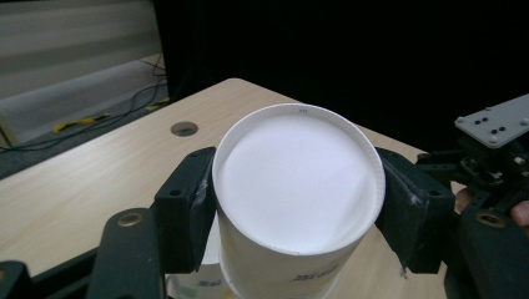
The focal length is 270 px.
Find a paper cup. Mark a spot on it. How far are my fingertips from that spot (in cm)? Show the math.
Where the fingertips would meet: at (287, 167), depth ≈ 11.4 cm
Paper cup: at (298, 173), depth ≈ 8.7 cm
Forward = object depth - fingertip depth = 8.7 - 11.4 = -2.7 cm
Right of the fingertips ≈ 0.1 cm
Down from the fingertips ≈ 0.0 cm
Total distance = sqrt(forward^2 + right^2 + down^2) = sqrt((-2.7)^2 + 0.1^2 + 0.0^2) = 2.7 cm
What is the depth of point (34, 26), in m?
1.235
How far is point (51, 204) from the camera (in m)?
0.340
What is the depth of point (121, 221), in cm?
6.6
